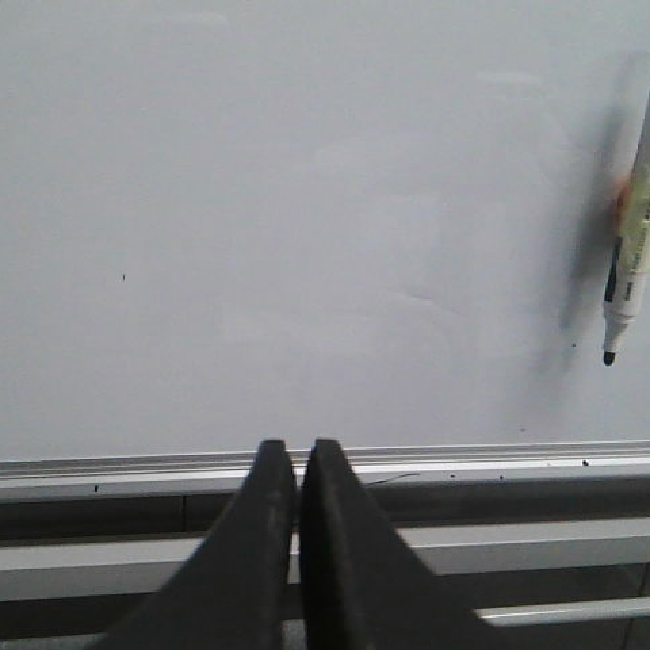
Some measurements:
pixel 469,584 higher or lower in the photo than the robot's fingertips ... lower
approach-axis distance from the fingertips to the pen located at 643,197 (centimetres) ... 16.2
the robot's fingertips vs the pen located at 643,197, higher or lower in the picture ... lower
